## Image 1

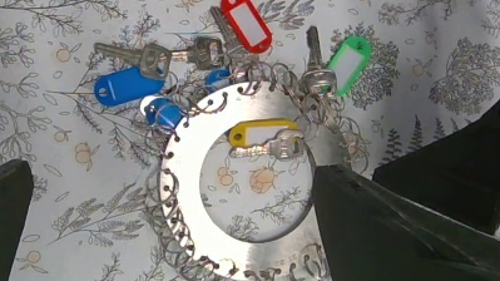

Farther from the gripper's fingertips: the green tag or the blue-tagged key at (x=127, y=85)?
the green tag
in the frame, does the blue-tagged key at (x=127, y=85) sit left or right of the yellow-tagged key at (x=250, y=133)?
left
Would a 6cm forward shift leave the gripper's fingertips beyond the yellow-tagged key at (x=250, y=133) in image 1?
no
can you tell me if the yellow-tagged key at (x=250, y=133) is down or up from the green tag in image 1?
down
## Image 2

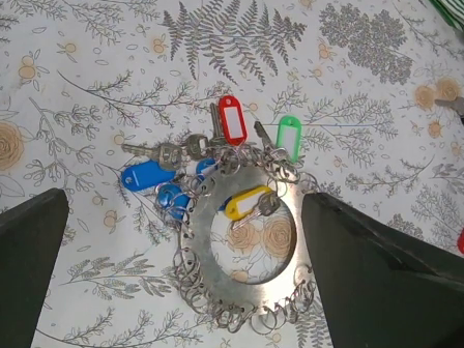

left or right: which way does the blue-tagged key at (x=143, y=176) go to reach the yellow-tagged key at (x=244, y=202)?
right
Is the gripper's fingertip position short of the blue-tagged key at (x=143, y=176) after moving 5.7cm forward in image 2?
yes
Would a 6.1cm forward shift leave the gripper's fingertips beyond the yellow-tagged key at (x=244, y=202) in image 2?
no
